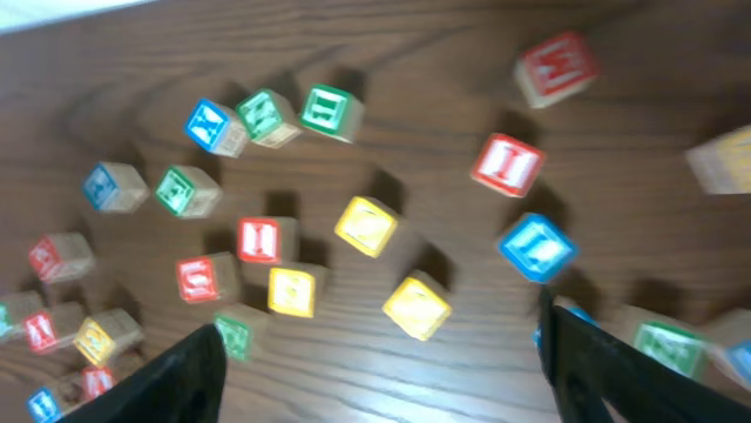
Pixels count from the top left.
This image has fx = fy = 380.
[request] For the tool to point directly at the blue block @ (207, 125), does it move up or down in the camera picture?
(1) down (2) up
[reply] (2) up
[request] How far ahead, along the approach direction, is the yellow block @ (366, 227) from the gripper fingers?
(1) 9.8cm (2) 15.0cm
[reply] (2) 15.0cm
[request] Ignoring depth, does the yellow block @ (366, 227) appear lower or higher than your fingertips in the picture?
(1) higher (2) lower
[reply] (1) higher
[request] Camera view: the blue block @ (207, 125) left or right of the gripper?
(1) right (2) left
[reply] (2) left
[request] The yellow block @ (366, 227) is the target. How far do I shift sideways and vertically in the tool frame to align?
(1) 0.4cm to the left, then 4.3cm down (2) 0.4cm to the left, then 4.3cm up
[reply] (1) 0.4cm to the left, then 4.3cm down
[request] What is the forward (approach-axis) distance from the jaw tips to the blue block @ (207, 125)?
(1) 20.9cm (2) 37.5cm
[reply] (1) 20.9cm
